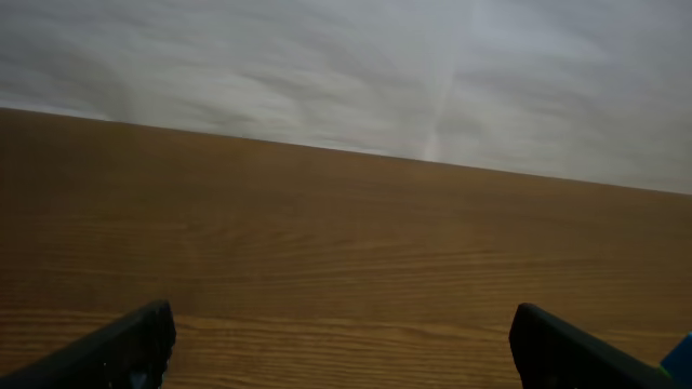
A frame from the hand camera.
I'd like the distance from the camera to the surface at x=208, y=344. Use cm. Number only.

27.2

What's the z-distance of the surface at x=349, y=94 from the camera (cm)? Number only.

58.4

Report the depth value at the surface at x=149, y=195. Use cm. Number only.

42.3

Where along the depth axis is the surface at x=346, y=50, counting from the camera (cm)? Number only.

51.3

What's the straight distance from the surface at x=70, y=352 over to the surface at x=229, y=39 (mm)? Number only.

486

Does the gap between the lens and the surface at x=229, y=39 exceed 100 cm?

No.

